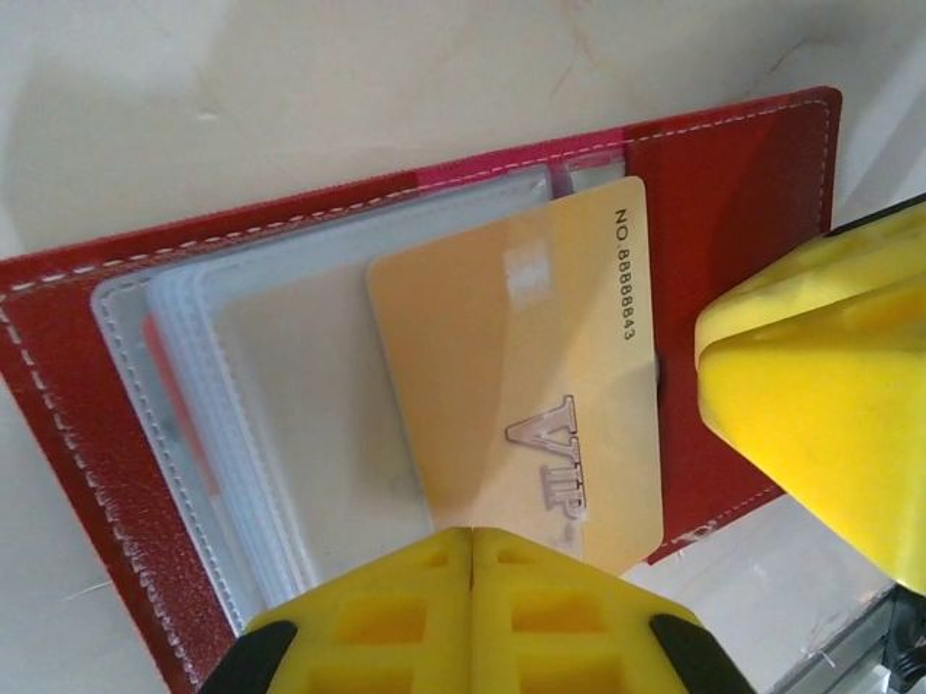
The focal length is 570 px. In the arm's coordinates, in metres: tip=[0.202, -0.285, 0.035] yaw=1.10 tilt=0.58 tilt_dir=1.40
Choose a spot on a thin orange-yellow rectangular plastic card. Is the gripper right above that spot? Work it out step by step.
Thin orange-yellow rectangular plastic card: at (507, 392)
Where the gripper would land: (451, 536)
Error right in the image ≈ 0.011 m
Error up in the image ≈ 0.025 m
Image right, in the arm's axes = (cos(yaw), sin(yaw)) = (cos(1.10), sin(1.10)) = (0.454, 0.891)
Image up, in the arm's axes = (-sin(yaw), cos(yaw)) = (-0.891, 0.454)
Move = error right × image right + error up × image up = 0.011 × (0.454, 0.891) + 0.025 × (-0.891, 0.454) = (-0.017, 0.021) m
Target = tip + move = (0.202, -0.285) + (-0.017, 0.021) = (0.185, -0.264) m
Length of the move = √((-0.017)² + 0.021²) = 0.027 m
Lined up (within 0.02 m)? 0.027 ≥ 0.02, so no
